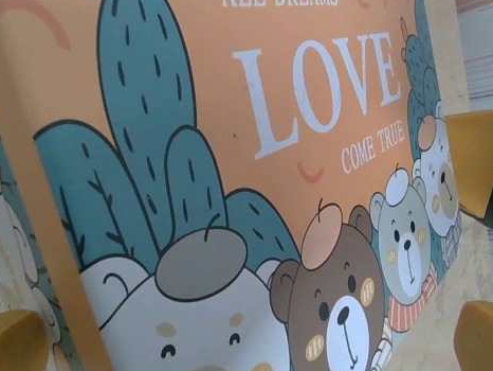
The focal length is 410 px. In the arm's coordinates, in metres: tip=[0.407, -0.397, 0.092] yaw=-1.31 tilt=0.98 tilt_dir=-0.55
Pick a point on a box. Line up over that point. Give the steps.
Box: at (225, 133)
Spot straight below the gripper: (245, 322)
Error right in the picture ≈ -0.014 m
Error up in the picture ≈ 0.040 m
Picture right, in the arm's axes = (cos(yaw), sin(yaw)) = (cos(-1.31), sin(-1.31)) = (0.258, -0.966)
Picture up, in the arm's axes = (-sin(yaw), cos(yaw)) = (0.966, 0.258)
Move = error right × picture right + error up × picture up = -0.014 × (0.258, -0.966) + 0.040 × (0.966, 0.258) = (0.035, 0.024) m
Target = tip + move = (0.407, -0.397) + (0.035, 0.024) = (0.442, -0.373) m
Distance to move = √(0.035² + 0.024²) = 0.042 m
Lined up before moving (within 0.02 m)? 0.042 ≥ 0.02, so no
